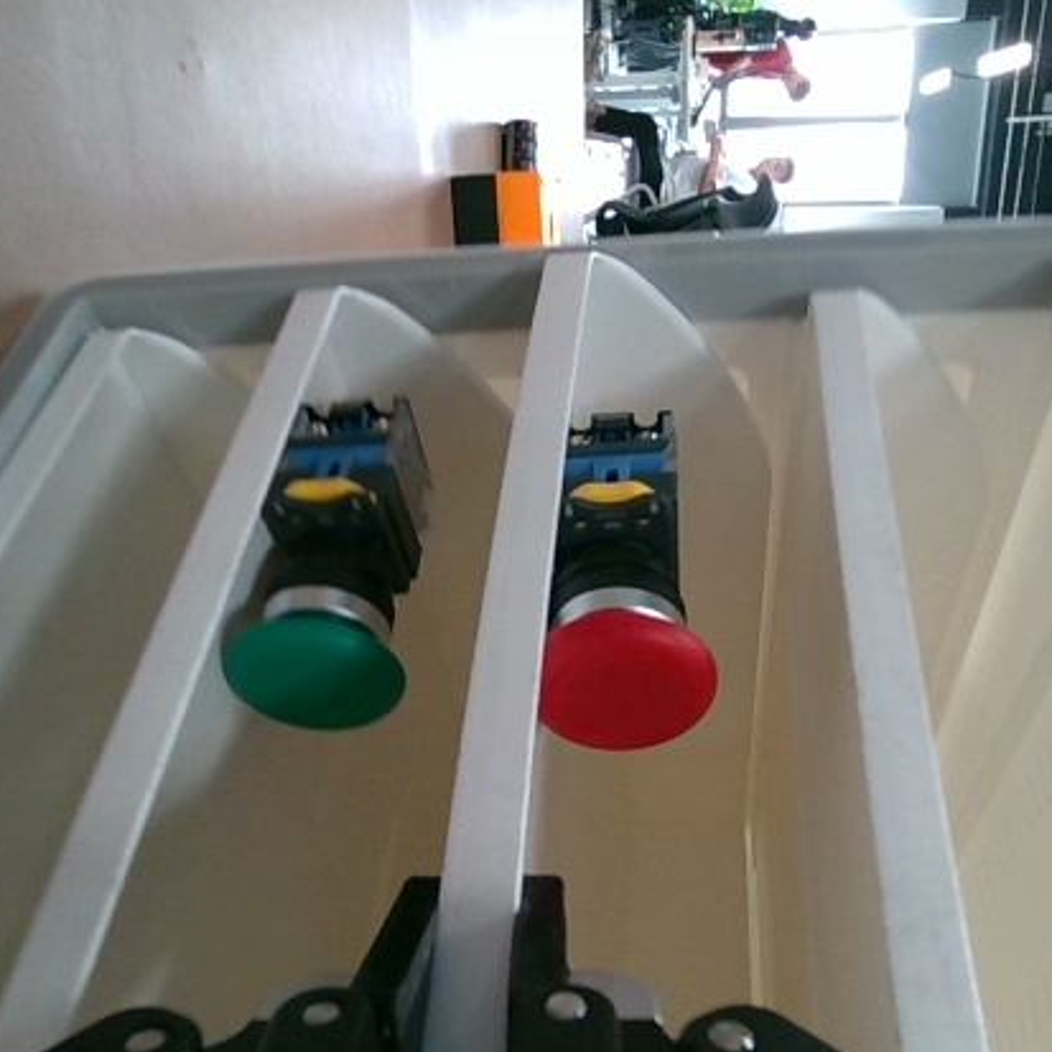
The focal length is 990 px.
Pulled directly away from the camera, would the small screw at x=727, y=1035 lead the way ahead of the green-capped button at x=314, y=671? No
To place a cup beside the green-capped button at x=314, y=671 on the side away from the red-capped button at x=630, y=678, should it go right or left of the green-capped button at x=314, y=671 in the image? Left
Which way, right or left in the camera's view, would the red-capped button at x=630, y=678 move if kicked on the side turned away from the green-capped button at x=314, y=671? Left
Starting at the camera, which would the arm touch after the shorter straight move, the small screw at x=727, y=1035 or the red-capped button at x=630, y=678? The small screw
